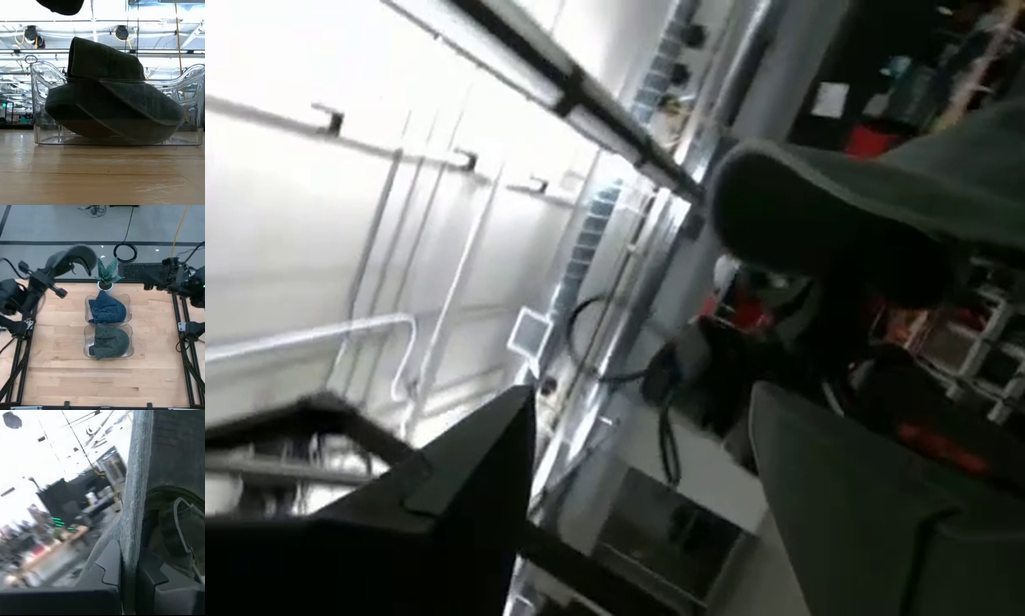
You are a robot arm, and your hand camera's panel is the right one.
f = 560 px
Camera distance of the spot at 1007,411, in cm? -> 196.7 centimeters or so.
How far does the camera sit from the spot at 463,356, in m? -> Looks like 3.839 meters.
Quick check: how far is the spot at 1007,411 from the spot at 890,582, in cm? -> Approximately 233.8 centimeters.
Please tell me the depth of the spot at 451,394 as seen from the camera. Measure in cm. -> The spot at 451,394 sits about 392.1 centimeters away.
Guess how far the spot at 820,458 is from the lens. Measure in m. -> 0.080 meters from the camera.
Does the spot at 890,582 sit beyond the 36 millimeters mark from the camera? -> Yes
